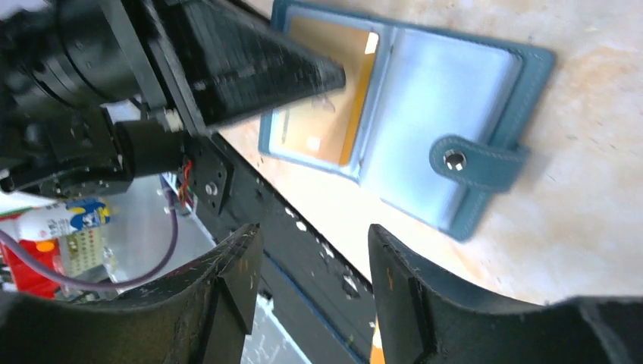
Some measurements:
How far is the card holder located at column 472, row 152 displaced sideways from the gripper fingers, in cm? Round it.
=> right by 7 cm
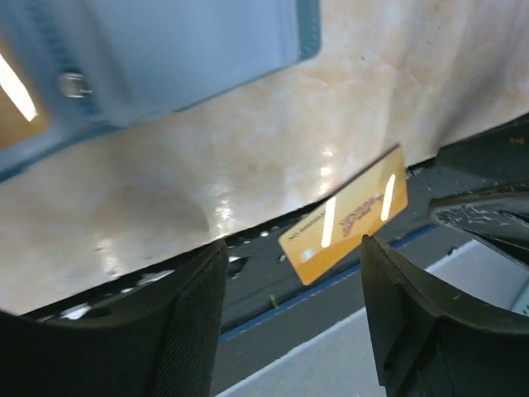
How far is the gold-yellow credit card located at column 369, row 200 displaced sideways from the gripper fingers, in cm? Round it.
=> right by 4 cm
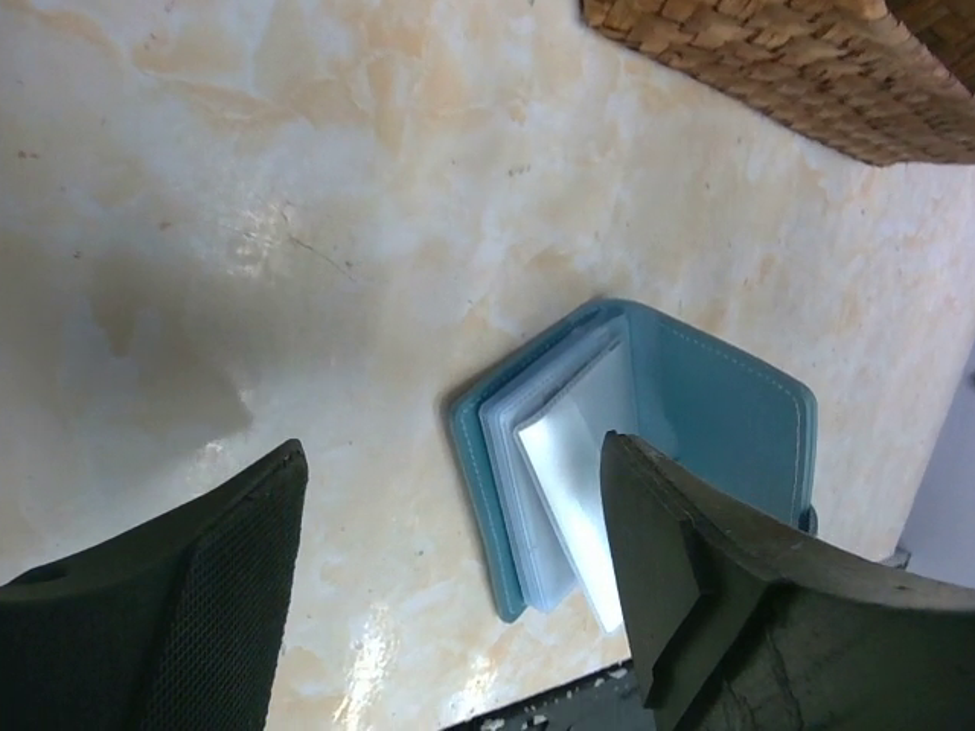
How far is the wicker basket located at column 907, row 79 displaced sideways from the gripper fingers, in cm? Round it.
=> right by 12 cm
